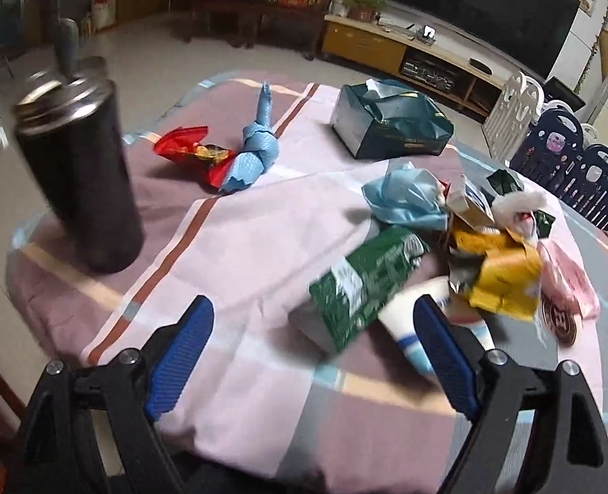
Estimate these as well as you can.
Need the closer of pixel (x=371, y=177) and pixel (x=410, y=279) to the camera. pixel (x=410, y=279)
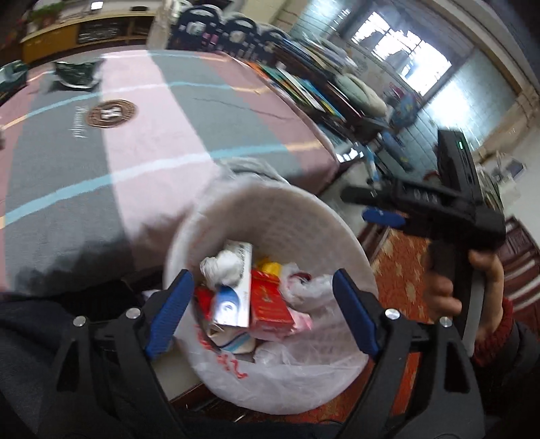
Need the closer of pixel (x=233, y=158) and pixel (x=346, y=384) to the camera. pixel (x=346, y=384)
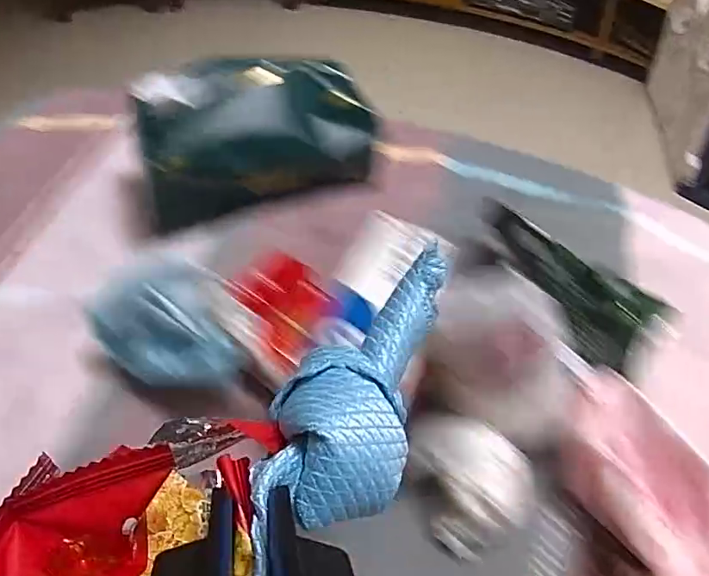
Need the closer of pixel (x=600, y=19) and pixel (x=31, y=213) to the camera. pixel (x=31, y=213)
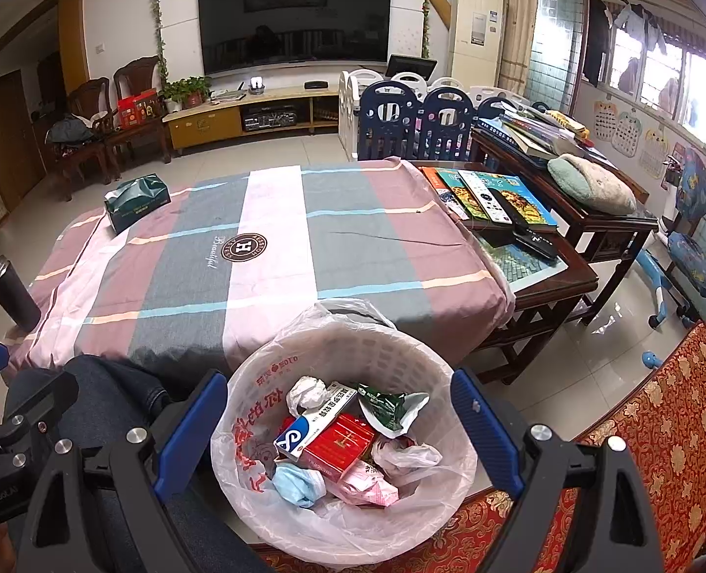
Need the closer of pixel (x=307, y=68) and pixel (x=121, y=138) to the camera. pixel (x=121, y=138)
